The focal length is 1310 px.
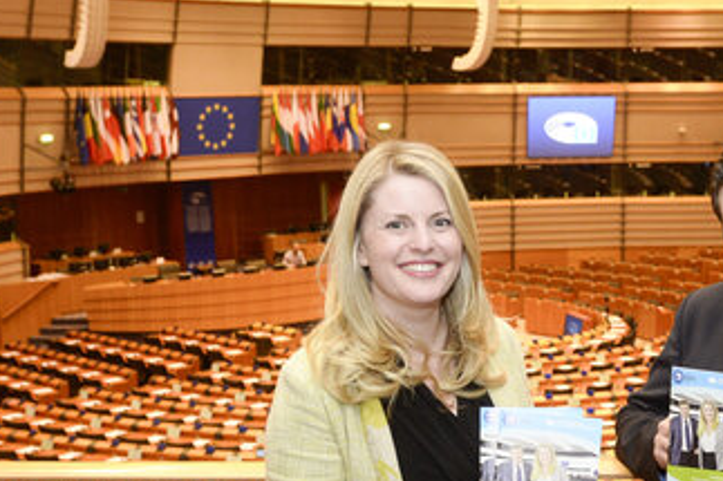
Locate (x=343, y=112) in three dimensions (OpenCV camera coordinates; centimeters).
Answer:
(-35, -272, 2879)

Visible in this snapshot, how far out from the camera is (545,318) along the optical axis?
23098 mm

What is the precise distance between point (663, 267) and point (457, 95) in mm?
6513

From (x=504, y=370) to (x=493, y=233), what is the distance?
90.9 feet

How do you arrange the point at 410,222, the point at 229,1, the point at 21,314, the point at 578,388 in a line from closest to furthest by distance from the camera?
the point at 410,222, the point at 578,388, the point at 21,314, the point at 229,1

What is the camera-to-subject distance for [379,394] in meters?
2.19

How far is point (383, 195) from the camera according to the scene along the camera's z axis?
7.29ft

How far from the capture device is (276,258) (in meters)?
28.6

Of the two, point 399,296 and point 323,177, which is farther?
point 323,177

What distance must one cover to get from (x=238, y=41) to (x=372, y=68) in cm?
384

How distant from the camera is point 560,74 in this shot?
3054 cm

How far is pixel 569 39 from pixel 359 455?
28.6 meters

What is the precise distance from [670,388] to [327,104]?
2632cm

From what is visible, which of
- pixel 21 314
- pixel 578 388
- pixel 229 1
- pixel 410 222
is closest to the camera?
pixel 410 222

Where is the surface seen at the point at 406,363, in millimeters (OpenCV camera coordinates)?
(78, 212, 2249)

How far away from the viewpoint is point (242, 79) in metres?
27.6

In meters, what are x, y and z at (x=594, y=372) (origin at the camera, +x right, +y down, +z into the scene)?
(2.97, 1.68, 16.46)

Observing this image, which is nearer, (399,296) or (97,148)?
(399,296)

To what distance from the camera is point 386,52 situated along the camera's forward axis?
30025 mm

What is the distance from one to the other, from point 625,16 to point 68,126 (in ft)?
41.9

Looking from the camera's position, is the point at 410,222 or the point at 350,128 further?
the point at 350,128

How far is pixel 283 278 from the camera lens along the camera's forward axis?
1015 inches

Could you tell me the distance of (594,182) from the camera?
30454 millimetres
